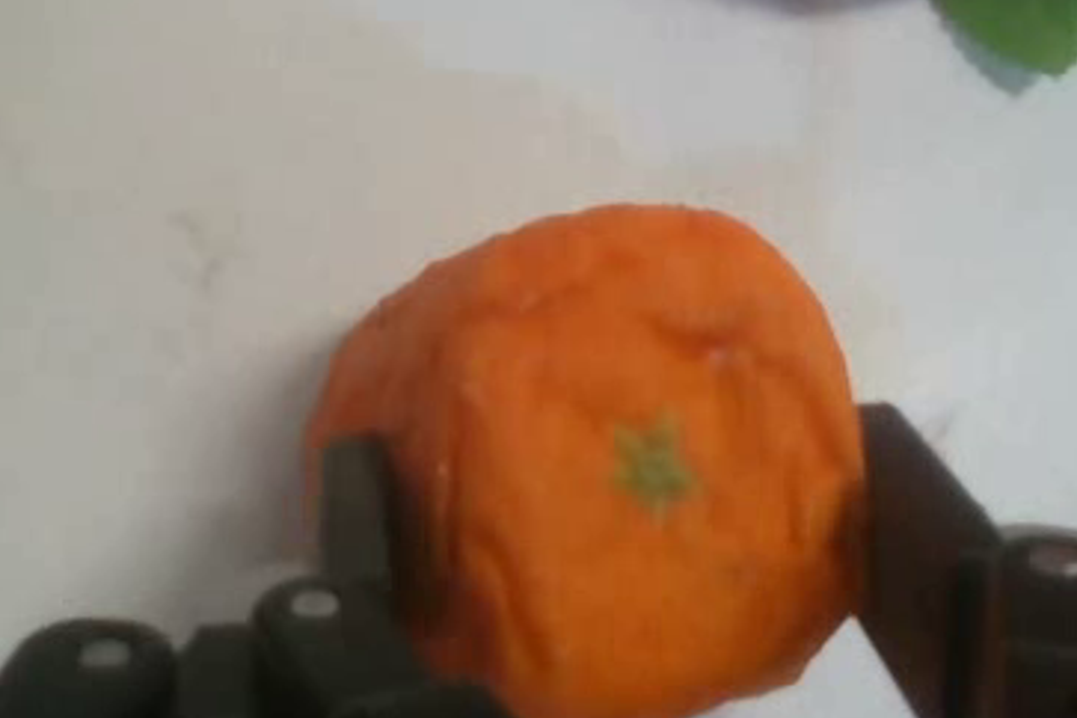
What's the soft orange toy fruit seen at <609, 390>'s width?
1.8 inches.
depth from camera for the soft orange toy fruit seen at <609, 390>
6.6 inches.
